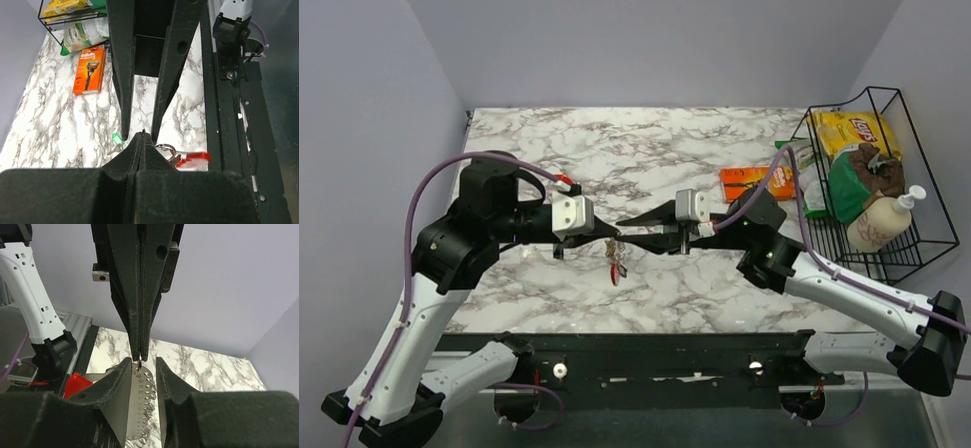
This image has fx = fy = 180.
<question>How far into the scene is the green-headed key at [116, 138], counting from the camera (centimeters)? Round it. Don't use digits.</question>
<answer>Fifty-six centimetres</answer>
<question>Tell me how far into the scene the black rail at [233, 121] sits, measured from the camera. (in centimeters) Round it. Don't use digits.</question>
<answer>Fifty centimetres</answer>
<question>Is the spot at pixel [202, 103] at less than 30 centimetres from the camera?</question>
<answer>No</answer>
<question>What's the range from the camera to the spot at pixel [9, 13] (centimeters)? Round it. Don't use digits.</question>
<answer>Seventy-one centimetres</answer>
<question>Could you estimate how far the spot at pixel [261, 167] is from the camera (centimeters)? Round it. Don't use digits.</question>
<answer>Forty-three centimetres</answer>
<question>Order the spot at pixel [51, 62] and the spot at pixel [249, 81] by distance to the camera: which is closest?</question>
<answer>The spot at pixel [249, 81]</answer>
<question>which is nearer, the spot at pixel [243, 36] or the spot at pixel [84, 201]</question>
<answer>The spot at pixel [84, 201]</answer>
